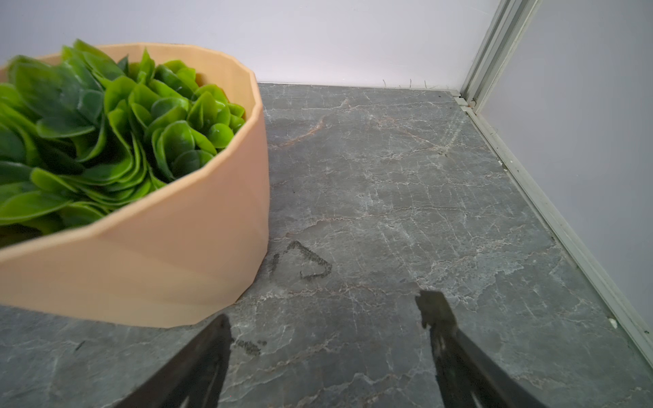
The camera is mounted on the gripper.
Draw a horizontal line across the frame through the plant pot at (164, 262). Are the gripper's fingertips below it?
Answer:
Yes.
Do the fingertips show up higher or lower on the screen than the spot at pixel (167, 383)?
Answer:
Higher.
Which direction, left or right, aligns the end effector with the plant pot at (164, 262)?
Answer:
Left.
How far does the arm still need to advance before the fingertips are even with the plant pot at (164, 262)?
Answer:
0.017m.
